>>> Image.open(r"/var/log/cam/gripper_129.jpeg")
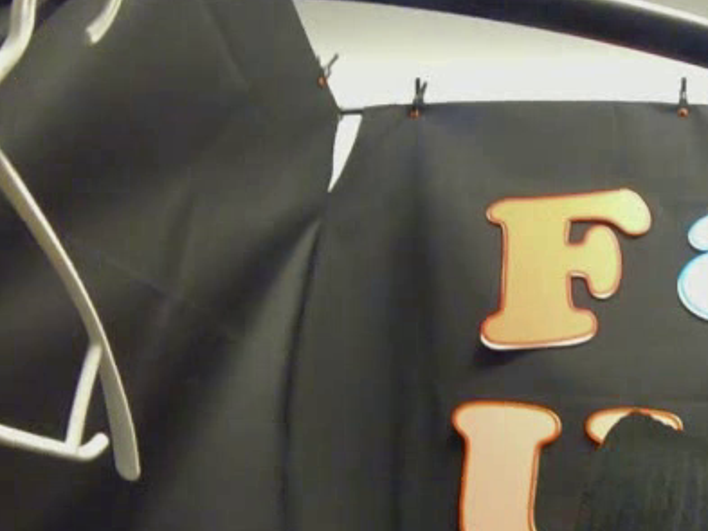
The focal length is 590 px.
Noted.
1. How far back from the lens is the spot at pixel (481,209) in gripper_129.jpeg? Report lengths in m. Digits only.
0.967
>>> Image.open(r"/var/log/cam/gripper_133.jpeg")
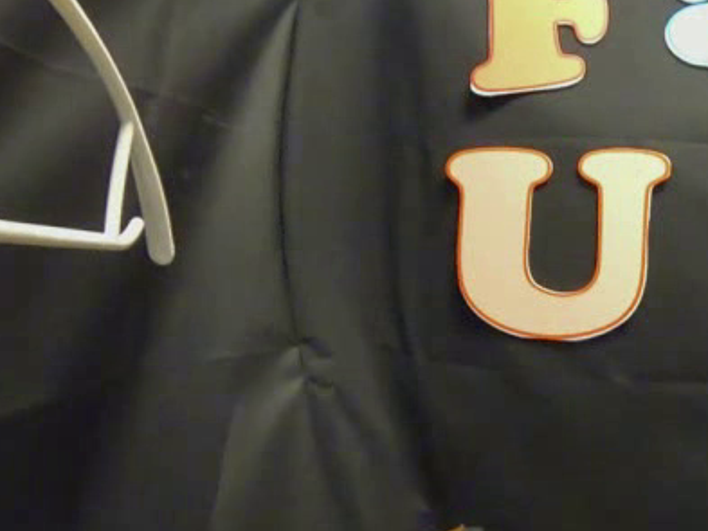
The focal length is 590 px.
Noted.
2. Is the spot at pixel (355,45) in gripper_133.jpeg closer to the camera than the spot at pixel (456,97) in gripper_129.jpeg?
yes
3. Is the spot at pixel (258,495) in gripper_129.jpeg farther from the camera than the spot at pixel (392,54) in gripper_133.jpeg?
no
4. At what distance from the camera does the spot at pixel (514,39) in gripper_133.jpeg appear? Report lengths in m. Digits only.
0.810
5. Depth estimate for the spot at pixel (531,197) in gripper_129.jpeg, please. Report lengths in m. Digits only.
0.943
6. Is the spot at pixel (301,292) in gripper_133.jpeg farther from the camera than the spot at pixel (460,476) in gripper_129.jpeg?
yes
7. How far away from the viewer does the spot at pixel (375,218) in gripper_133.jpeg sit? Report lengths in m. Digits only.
0.926
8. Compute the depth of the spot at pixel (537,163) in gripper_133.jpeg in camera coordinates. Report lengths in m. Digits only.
0.785
